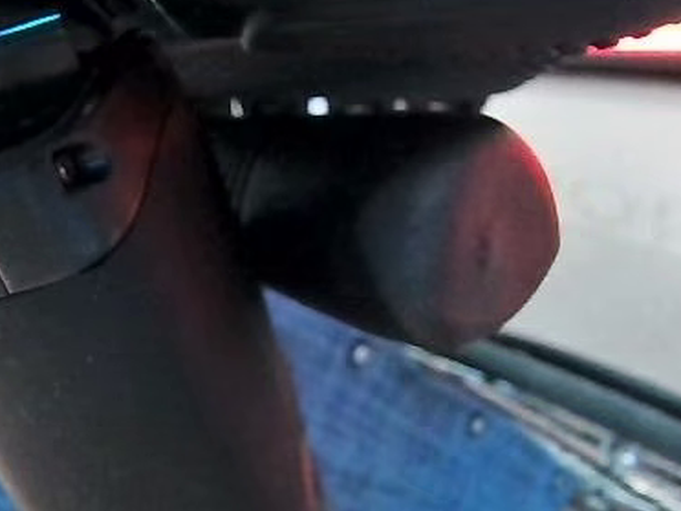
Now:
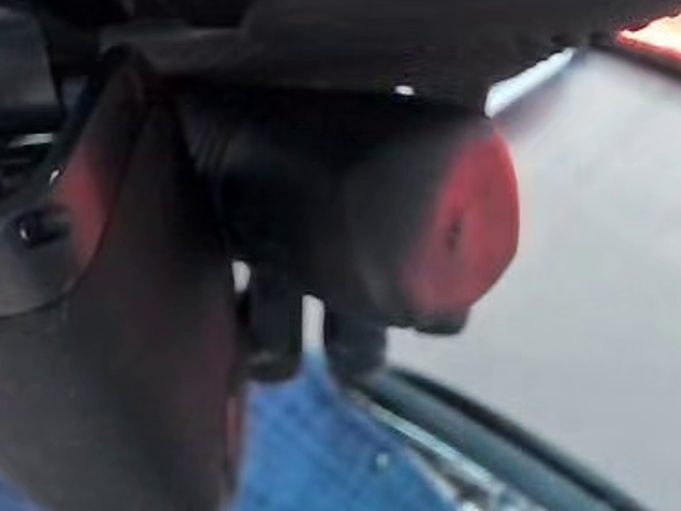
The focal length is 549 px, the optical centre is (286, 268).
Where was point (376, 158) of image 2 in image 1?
moved
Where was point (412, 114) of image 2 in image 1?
on the gripper
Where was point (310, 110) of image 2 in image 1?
moved
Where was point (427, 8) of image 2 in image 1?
on the gripper
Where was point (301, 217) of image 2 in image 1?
moved
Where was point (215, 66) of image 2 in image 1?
on the gripper
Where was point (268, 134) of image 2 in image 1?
moved
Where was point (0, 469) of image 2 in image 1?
on the gripper
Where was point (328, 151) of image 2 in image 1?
moved
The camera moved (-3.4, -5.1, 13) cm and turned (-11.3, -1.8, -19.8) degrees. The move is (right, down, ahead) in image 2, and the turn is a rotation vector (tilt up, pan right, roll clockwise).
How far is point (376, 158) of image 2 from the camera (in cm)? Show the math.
Match in image 1: it moved, so can't triangulate
Depth by eye ≈ 7.5 cm
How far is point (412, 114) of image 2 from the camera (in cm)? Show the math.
Match in image 1: it moves with the camera, so can't triangulate
Depth by eye ≈ 7.5 cm
